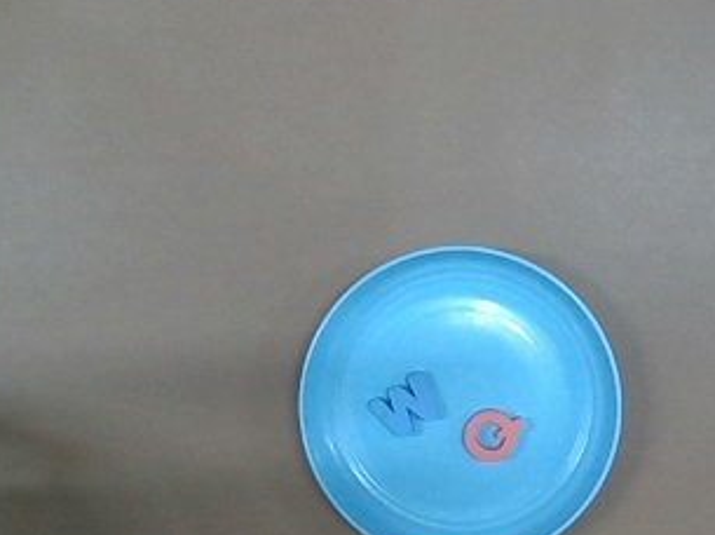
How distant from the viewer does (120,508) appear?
619 mm

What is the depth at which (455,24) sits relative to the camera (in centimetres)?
57.2

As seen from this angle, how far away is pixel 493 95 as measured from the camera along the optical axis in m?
0.57

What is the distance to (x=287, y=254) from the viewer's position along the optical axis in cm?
59.5

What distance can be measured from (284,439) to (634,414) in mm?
225

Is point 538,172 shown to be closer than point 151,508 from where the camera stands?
Yes

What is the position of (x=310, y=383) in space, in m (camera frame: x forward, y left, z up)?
(0.570, 0.027, -0.072)

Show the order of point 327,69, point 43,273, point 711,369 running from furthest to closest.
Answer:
point 43,273, point 327,69, point 711,369

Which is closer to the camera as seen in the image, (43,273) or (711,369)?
(711,369)

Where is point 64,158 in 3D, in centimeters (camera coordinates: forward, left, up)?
(62.3, 18.5, 6.9)

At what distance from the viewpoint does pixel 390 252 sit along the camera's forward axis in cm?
58.2

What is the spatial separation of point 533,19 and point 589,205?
12.1 centimetres

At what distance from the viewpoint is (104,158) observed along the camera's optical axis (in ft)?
2.03

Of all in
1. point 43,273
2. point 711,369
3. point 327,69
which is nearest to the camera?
point 711,369

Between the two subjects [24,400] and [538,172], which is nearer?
[538,172]

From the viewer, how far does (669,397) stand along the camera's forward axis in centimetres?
54.7

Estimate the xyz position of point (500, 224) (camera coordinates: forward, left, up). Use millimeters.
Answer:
(568, -91, 27)

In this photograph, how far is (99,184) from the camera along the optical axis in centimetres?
61.9

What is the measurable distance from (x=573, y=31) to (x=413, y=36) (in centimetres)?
10.0

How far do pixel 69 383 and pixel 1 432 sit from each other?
0.06 metres

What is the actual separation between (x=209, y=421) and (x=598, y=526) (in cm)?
26.0

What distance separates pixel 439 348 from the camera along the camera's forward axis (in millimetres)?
570

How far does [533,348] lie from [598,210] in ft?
0.32
